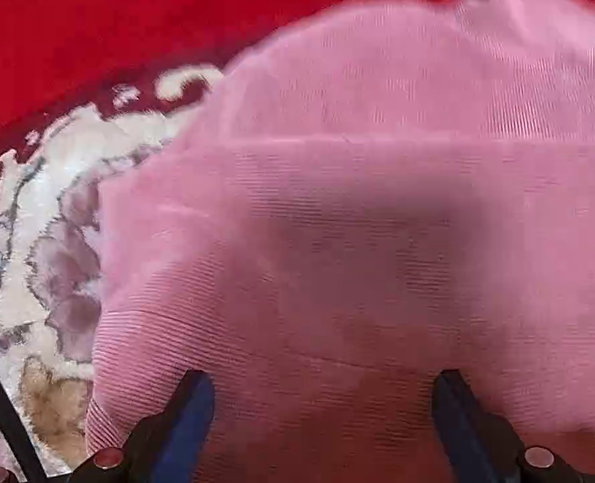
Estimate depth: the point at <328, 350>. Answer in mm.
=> 117 mm
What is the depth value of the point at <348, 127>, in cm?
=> 15.8 cm
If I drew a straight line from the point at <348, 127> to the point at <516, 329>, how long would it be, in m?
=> 0.098 m
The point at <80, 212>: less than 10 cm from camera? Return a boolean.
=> False
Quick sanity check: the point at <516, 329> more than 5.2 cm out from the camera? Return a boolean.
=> True
